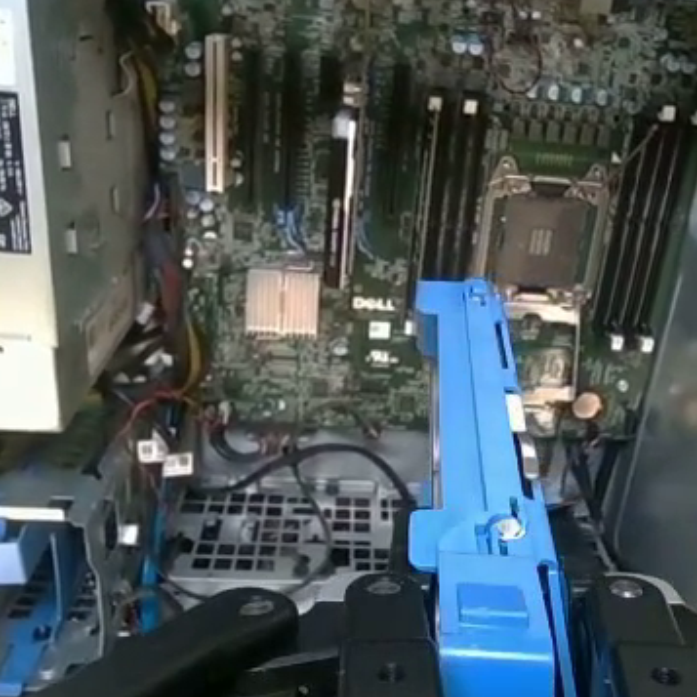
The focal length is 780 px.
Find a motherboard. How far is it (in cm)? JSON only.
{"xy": [444, 164], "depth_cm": 45.5}
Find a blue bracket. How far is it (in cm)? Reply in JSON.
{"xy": [487, 545], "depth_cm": 14.0}
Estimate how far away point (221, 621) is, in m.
0.11
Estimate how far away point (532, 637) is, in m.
0.12
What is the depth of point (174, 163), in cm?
44.5
